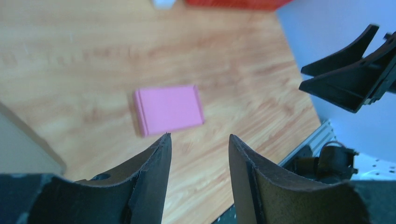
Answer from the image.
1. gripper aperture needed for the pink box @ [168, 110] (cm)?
roughly 8.3 cm
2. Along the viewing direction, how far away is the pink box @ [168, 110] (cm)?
roughly 37.5 cm
